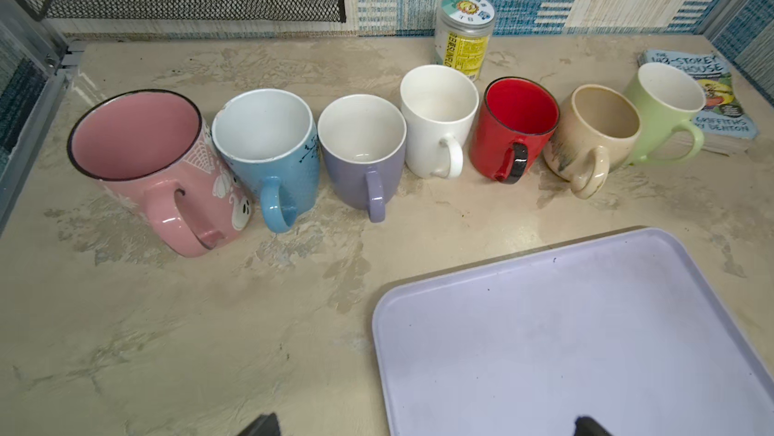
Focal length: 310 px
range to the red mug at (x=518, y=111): 15.7 inches
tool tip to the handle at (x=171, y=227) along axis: 5.3 inches
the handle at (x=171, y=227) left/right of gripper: Left
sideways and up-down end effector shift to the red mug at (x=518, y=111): Right: 4.9 inches; up: 1.3 inches
